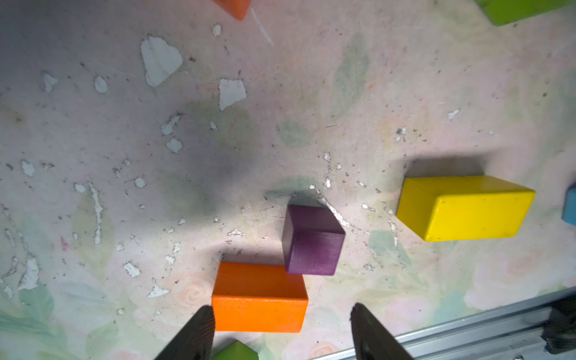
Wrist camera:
1. Find the left/right offset of the orange block at <259, 295> relative to the tips of the gripper. (in meters) Just the number. Positive means left.
0.015
2. Quick one: is the purple cube leftward of the tool tip?
nope
3. By how much should the gripper move forward to bring its tips level with the purple cube, in meters? Just the number.
0.023
4. please estimate depth for the orange block at <259, 295>
(in meters) Just the number.
0.123
